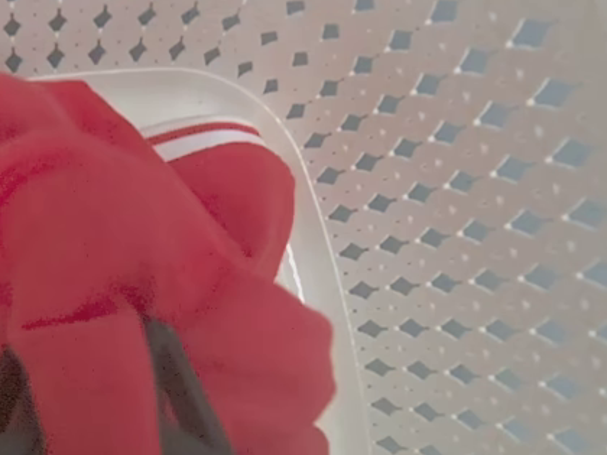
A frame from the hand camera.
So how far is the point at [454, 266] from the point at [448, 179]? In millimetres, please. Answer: ~26 millimetres
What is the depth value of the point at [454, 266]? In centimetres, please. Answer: ~22.3 centimetres
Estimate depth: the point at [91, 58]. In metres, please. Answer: ~0.215 metres
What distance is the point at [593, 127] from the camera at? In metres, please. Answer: ~0.179 metres
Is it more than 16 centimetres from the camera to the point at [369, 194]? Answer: yes
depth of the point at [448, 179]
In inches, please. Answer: ~8.5 inches
